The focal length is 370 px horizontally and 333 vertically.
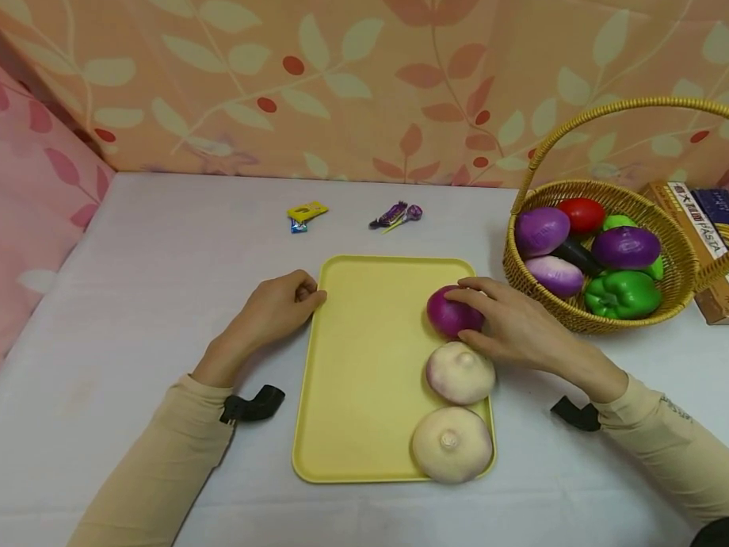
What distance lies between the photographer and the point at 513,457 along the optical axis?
15.47 inches

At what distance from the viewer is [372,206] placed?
1.945 feet

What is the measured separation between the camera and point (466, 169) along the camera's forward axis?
1.899 feet

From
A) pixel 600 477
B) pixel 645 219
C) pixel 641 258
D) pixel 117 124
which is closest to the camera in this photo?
pixel 600 477

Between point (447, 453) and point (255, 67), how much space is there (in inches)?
20.30

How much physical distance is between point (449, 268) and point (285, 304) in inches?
8.78

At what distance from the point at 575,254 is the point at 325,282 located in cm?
34.8

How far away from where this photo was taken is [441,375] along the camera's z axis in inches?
15.58

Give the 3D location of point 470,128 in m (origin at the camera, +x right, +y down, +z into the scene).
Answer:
(0.148, -0.226, 0.502)

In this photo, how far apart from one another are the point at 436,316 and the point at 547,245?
171 millimetres

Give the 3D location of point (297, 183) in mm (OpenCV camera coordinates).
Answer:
(-107, -164, 632)

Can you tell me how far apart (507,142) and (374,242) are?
10.20 inches

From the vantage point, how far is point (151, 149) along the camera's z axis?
0.60 m

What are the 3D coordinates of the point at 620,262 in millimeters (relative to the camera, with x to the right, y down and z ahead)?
(334, -16, 441)

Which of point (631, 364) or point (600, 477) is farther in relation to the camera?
point (631, 364)

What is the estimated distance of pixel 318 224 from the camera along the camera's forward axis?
580 mm

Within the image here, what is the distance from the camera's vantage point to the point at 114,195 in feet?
2.01

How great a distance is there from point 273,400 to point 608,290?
1.400 ft

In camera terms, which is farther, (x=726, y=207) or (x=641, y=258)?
(x=726, y=207)

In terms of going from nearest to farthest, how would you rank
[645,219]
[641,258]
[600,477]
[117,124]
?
1. [600,477]
2. [641,258]
3. [645,219]
4. [117,124]

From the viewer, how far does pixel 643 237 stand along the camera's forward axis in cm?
43.0

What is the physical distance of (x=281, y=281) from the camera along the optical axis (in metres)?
0.47

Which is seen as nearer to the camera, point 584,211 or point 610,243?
point 610,243
